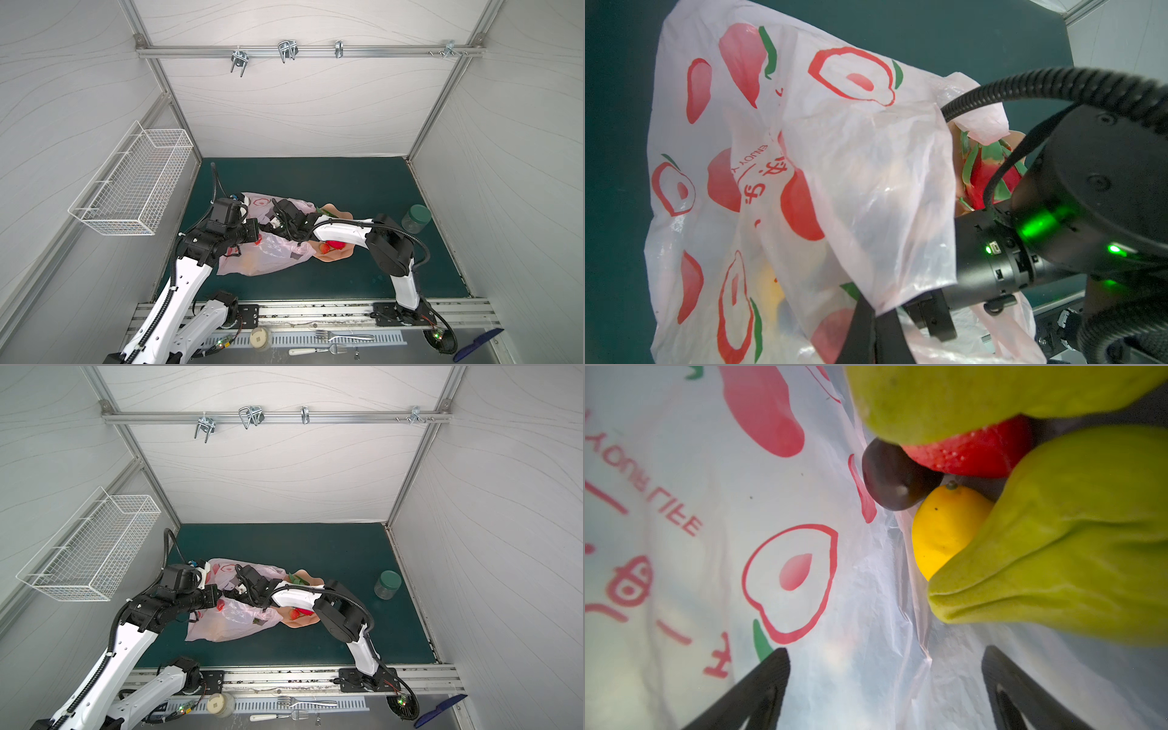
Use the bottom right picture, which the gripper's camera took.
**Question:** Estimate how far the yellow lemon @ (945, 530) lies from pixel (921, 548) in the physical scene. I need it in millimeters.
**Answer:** About 19 mm, straight-line.

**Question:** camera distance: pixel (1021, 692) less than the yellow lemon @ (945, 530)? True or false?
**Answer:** True

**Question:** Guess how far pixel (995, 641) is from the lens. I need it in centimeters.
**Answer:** It's roughly 16 cm from the lens.

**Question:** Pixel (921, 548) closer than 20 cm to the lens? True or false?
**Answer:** True

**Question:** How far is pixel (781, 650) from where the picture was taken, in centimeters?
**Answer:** Looks like 9 cm.

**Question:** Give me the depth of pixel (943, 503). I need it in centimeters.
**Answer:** The depth is 12 cm.

